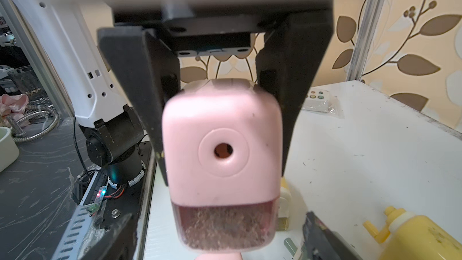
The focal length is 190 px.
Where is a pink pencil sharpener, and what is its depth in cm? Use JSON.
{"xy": [222, 121], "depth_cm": 7.9}
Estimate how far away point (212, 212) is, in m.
0.091
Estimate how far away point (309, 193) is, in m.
0.349
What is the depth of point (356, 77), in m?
0.726
